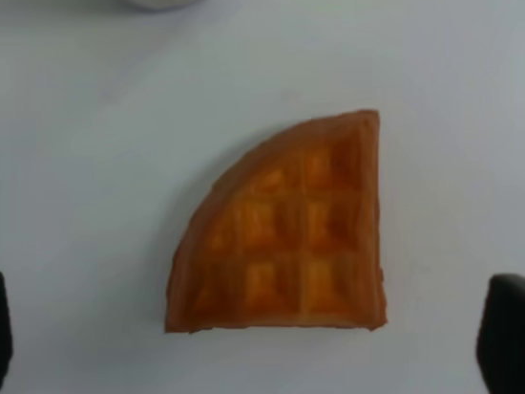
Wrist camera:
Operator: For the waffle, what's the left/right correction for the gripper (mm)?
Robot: 16 to the right
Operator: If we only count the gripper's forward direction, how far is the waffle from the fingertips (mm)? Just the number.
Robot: 76
